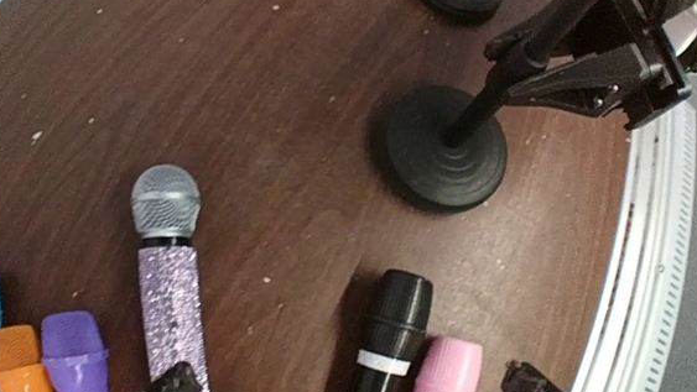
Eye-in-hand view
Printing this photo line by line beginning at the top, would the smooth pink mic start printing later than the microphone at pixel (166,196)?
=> Yes
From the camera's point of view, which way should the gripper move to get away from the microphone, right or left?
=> Right
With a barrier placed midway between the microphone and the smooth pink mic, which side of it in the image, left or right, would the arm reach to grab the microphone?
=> Left
